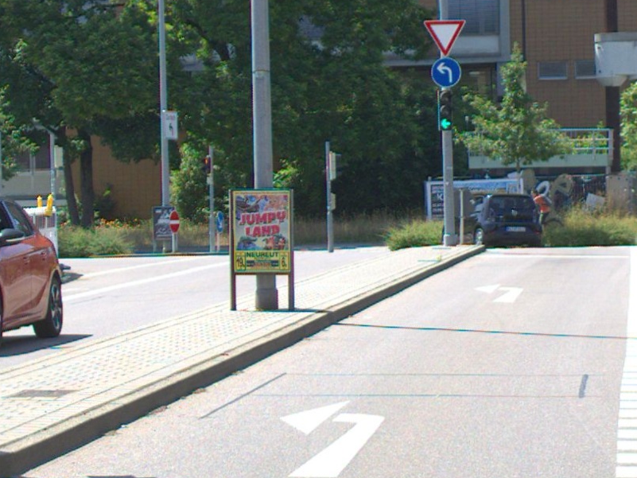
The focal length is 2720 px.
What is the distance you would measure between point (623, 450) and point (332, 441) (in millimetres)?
1739

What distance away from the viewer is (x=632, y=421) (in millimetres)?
17065

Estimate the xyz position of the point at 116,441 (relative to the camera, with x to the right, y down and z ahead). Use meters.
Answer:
(-1.18, 1.17, 15.87)

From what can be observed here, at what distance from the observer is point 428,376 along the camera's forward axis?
21.0m

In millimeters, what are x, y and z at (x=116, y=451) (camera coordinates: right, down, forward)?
(-1131, 1183, 15289)

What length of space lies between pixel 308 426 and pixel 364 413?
0.90 m

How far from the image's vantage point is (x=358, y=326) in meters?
27.5

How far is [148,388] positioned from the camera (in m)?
18.2

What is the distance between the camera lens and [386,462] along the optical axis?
48.2 feet

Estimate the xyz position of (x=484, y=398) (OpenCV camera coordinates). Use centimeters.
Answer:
(116, 110, 1898)

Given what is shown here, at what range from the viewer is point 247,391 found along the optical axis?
770 inches

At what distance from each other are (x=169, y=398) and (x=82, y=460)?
283cm

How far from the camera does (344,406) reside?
18354 mm

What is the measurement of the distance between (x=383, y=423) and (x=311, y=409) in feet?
3.60

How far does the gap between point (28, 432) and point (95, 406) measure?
174 cm

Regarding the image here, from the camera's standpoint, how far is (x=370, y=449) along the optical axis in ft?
50.7

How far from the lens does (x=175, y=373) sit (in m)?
19.6
